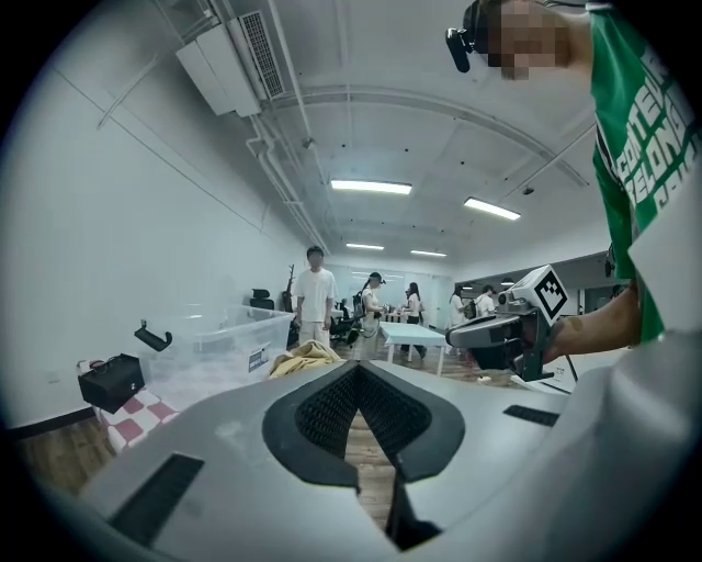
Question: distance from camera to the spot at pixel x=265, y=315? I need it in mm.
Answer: Close to 858 millimetres.

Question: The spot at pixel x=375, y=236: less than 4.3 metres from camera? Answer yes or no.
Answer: No.

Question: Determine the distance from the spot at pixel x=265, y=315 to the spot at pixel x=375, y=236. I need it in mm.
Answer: Estimated: 5407 millimetres.

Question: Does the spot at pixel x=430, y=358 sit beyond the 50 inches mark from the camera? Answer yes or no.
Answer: Yes.

